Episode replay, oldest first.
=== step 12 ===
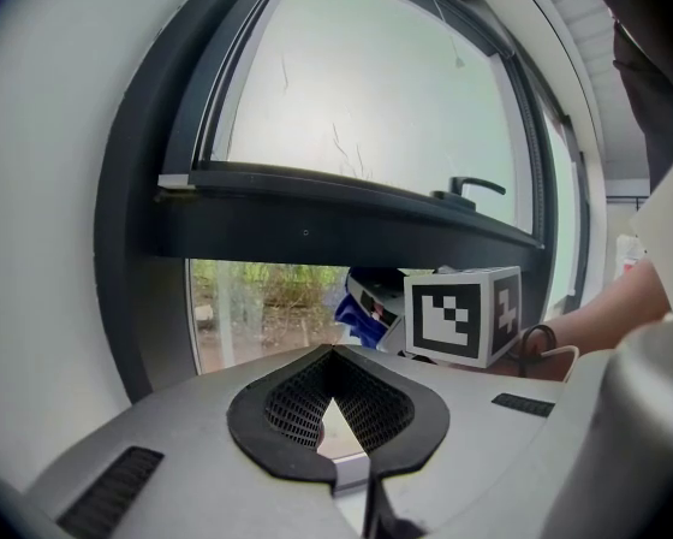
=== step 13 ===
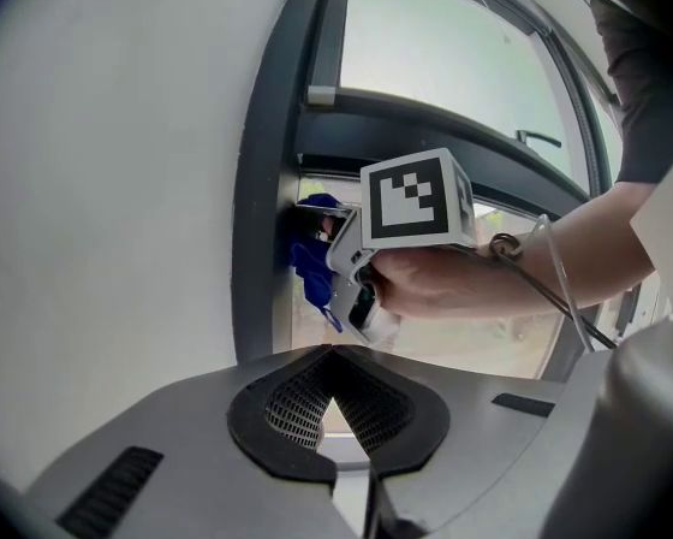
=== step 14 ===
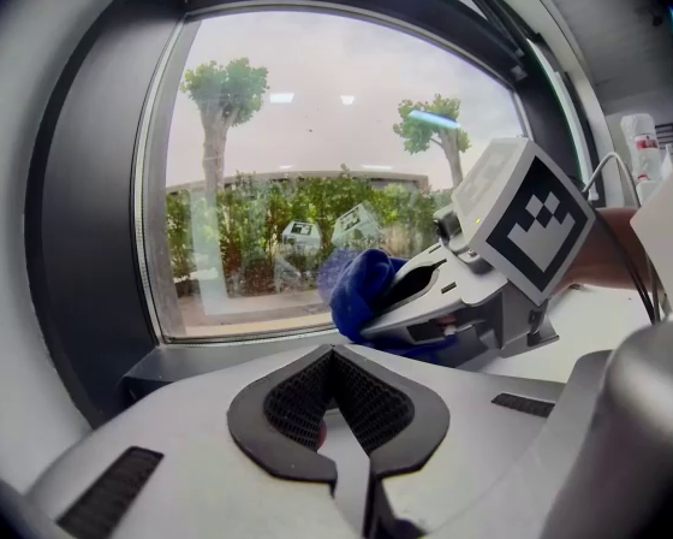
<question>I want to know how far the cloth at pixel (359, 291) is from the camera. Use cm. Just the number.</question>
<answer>16.4</answer>
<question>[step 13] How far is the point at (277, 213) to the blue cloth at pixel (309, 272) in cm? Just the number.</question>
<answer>8.1</answer>
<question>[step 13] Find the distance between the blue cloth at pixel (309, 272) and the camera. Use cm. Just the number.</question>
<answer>20.9</answer>
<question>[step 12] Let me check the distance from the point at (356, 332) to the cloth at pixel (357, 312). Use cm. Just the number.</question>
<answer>3.4</answer>
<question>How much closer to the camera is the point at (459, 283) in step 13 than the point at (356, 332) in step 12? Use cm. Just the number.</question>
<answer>13.6</answer>
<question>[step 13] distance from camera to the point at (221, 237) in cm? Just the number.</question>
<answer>13.9</answer>
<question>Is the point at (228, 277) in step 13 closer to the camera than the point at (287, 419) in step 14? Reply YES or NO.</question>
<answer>NO</answer>
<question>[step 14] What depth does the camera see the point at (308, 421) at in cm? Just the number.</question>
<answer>8.2</answer>
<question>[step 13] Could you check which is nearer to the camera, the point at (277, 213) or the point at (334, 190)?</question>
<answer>point at (277, 213)</answer>
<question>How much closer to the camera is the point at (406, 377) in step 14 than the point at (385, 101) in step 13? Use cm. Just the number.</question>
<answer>9.0</answer>
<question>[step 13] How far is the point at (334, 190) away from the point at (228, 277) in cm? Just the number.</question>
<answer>21.4</answer>
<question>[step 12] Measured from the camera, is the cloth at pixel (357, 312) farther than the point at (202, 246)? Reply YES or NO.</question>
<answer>YES</answer>
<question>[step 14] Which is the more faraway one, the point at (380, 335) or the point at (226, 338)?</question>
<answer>point at (226, 338)</answer>
